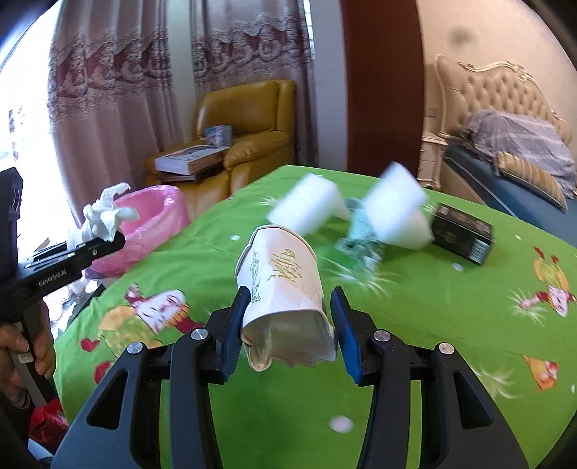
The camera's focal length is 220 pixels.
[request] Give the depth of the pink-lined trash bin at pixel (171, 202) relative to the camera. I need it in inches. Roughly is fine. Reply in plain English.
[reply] Relative to the camera, the pink-lined trash bin at pixel (171, 202) sits at a depth of 13 inches.
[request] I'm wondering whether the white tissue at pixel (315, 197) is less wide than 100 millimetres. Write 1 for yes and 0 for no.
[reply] 1
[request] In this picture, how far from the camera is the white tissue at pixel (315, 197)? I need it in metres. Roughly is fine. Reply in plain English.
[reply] The z-distance from the camera to the white tissue at pixel (315, 197) is 0.24 metres.
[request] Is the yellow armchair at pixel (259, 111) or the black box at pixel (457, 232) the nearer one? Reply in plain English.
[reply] Between the yellow armchair at pixel (259, 111) and the black box at pixel (457, 232), the lens is nearest to the black box.
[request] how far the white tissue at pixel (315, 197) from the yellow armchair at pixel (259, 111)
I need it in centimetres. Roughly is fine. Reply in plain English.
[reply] distance from the white tissue at pixel (315, 197) to the yellow armchair at pixel (259, 111) is roughly 144 centimetres
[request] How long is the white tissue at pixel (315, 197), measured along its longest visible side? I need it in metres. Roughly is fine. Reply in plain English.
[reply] Measured end to end, the white tissue at pixel (315, 197) is approximately 0.09 metres.
